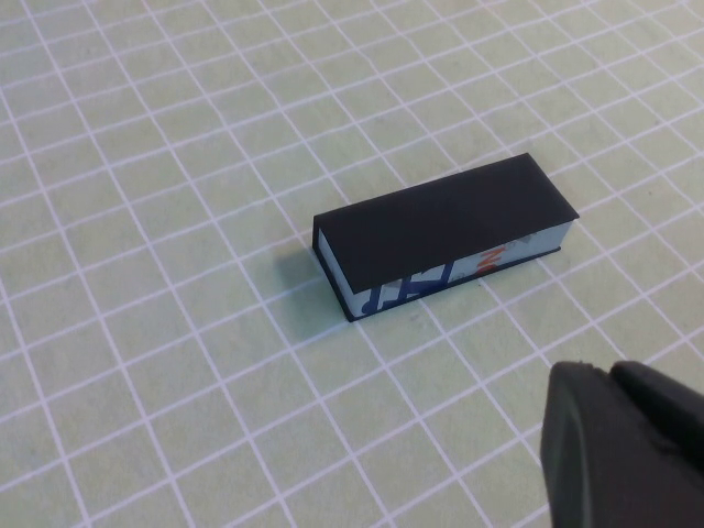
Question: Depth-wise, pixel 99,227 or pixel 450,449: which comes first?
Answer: It looks like pixel 450,449 is nearer.

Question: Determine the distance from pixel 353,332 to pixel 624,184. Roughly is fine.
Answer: Best guess: 25 centimetres.

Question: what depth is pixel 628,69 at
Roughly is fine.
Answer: 59 centimetres from the camera.

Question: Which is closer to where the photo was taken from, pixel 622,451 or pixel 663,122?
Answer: It looks like pixel 622,451 is nearer.

